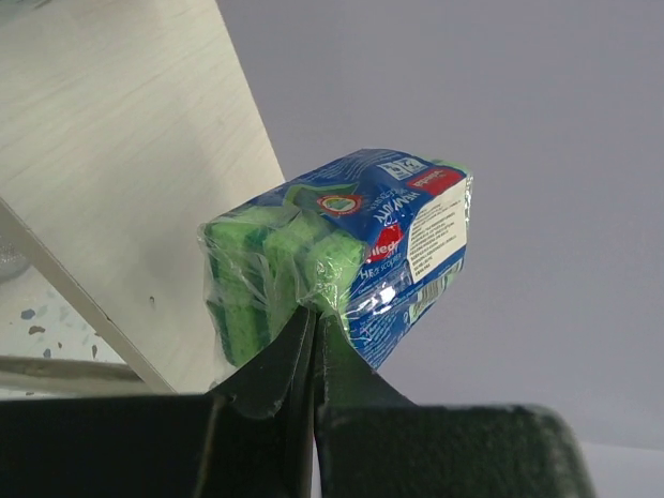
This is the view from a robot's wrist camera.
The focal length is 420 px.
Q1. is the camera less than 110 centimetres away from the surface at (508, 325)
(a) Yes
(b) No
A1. (a) Yes

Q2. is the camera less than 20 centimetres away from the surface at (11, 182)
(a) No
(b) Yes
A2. (b) Yes

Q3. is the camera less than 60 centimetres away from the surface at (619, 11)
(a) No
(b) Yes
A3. (b) Yes

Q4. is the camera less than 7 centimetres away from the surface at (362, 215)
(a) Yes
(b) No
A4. (b) No

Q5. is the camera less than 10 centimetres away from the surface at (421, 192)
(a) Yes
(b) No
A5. (b) No

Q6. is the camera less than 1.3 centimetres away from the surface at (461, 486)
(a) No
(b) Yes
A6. (a) No

